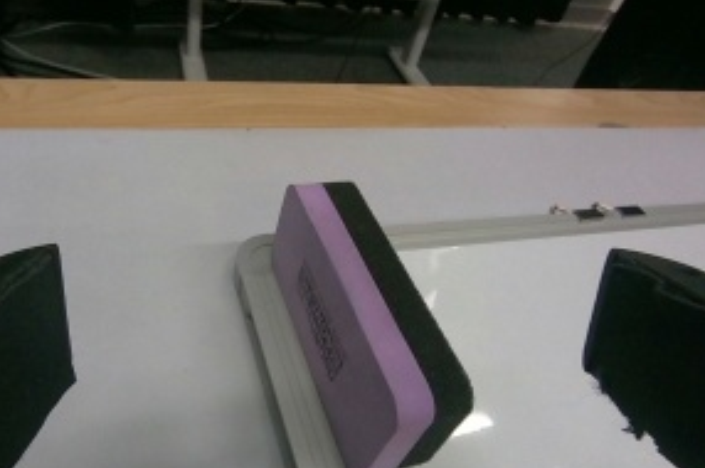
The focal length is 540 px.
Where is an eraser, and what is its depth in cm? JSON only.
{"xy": [393, 387], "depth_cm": 15.9}
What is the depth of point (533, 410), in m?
0.219
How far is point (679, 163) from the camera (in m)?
0.400
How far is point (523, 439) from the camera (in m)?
0.209
